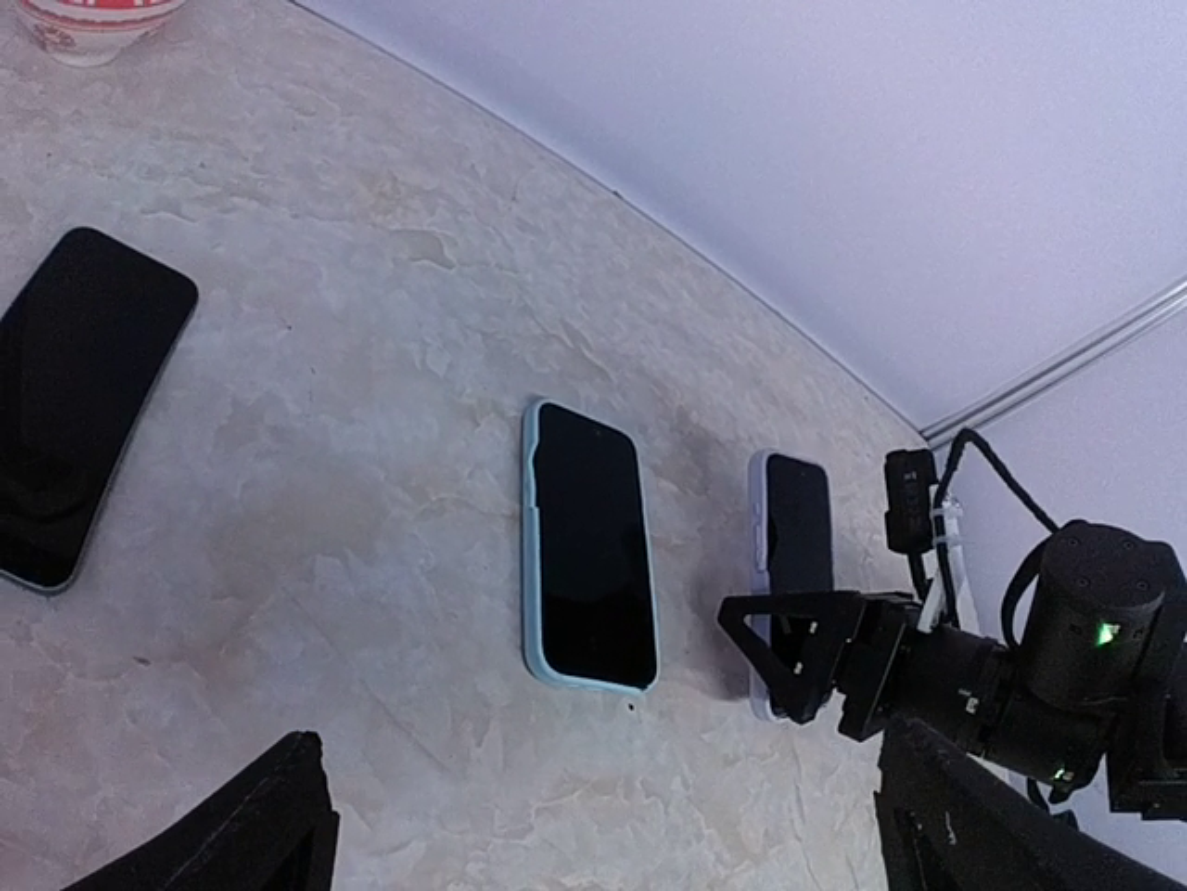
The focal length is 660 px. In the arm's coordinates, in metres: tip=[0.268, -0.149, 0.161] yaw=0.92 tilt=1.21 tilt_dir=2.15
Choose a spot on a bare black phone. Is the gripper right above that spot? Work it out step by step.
Bare black phone: at (93, 325)
Where the gripper would land: (306, 797)
Offset right in the image ≈ -0.128 m
Offset up in the image ≈ 0.143 m
Image right, in the arm's axes = (cos(yaw), sin(yaw)) = (cos(0.92), sin(0.92)) = (0.606, 0.796)
Image up, in the arm's axes = (-sin(yaw), cos(yaw)) = (-0.796, 0.606)
Move = offset right · image right + offset up · image up = -0.128 · (0.606, 0.796) + 0.143 · (-0.796, 0.606) = (-0.191, -0.015) m
Goal = tip + move = (0.268, -0.149) + (-0.191, -0.015) = (0.077, -0.164) m
Length of the move = √((-0.191)² + (-0.015)²) = 0.192 m
Lined up (within 0.02 m)? 0.192 ≥ 0.02, so no
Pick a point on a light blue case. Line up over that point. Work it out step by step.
Light blue case: at (533, 632)
Where the gripper would land: (306, 797)
Offset right in the image ≈ 0.088 m
Offset up in the image ≈ 0.084 m
Image right, in the arm's axes = (cos(yaw), sin(yaw)) = (cos(0.92), sin(0.92)) = (0.606, 0.796)
Image up, in the arm's axes = (-sin(yaw), cos(yaw)) = (-0.796, 0.606)
Move = offset right · image right + offset up · image up = 0.088 · (0.606, 0.796) + 0.084 · (-0.796, 0.606) = (-0.014, 0.121) m
Goal = tip + move = (0.268, -0.149) + (-0.014, 0.121) = (0.254, -0.028) m
Length of the move = √((-0.014)² + 0.121²) = 0.122 m
Lined up already (within 0.02 m)? 0.122 ≥ 0.02, so no
